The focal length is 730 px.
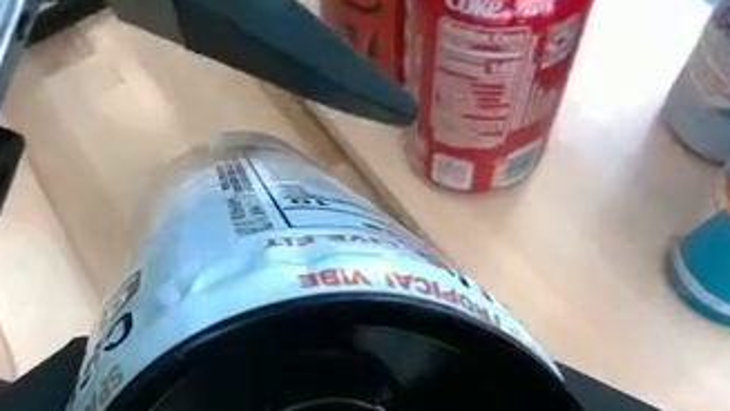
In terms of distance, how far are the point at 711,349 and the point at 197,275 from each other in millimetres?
284

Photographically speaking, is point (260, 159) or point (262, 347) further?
point (260, 159)

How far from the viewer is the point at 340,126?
0.377 meters

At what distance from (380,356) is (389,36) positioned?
10.83 inches

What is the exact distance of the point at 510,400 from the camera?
75 millimetres

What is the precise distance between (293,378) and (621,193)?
1.004ft

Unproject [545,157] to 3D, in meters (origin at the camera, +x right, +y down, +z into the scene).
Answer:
(0.083, -0.022, 0.362)

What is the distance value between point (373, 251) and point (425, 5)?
20.4 cm

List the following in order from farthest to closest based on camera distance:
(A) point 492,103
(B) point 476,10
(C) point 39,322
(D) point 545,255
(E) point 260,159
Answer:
1. (C) point 39,322
2. (D) point 545,255
3. (A) point 492,103
4. (B) point 476,10
5. (E) point 260,159

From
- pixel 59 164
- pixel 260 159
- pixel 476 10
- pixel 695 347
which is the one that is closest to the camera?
pixel 260 159

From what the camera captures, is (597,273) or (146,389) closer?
(146,389)

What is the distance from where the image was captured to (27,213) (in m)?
0.398

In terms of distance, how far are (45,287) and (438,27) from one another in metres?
0.248

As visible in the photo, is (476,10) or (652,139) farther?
(652,139)

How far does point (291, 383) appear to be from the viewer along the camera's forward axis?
70 mm

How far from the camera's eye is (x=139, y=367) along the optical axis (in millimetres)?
66

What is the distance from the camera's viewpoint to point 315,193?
0.345ft

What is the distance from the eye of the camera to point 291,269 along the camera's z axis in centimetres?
7.4

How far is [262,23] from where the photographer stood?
0.135m

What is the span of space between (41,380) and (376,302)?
0.044 metres

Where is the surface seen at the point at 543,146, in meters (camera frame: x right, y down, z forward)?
(0.075, -0.025, 0.335)

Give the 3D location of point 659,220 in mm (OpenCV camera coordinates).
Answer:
(127, 7, 343)

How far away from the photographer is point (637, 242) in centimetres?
33.7
